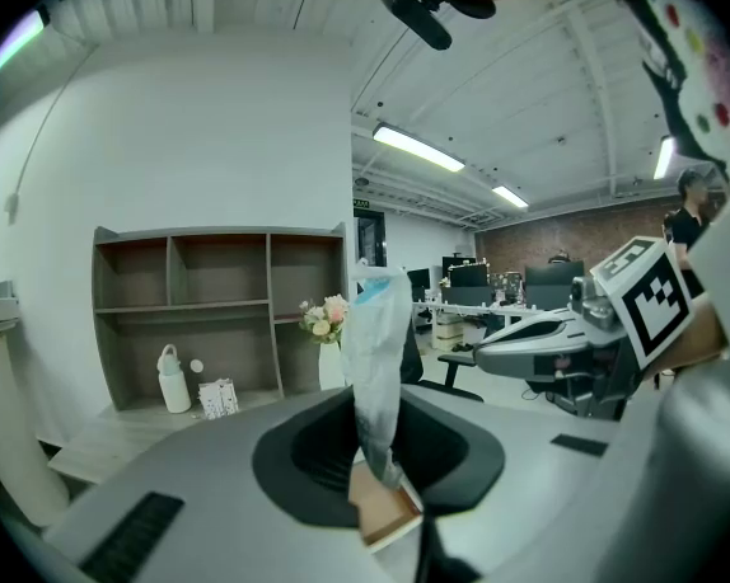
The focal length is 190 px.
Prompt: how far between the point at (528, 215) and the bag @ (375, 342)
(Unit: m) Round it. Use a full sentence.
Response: The Euclidean distance from the point at (528, 215) to the bag @ (375, 342) measures 5.7 m.

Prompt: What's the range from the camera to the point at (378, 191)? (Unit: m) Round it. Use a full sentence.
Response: The point at (378, 191) appears at a camera distance of 3.4 m.

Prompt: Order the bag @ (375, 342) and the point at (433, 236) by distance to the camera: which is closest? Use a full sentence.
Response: Of the bag @ (375, 342) and the point at (433, 236), nearest the camera position is the bag @ (375, 342).

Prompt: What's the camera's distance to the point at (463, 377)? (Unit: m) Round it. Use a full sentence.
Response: From the lens, the point at (463, 377) is about 1.9 m away.

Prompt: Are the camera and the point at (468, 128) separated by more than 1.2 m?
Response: Yes.

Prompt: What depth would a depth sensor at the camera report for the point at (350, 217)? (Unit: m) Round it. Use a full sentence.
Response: The depth at the point at (350, 217) is 0.8 m.

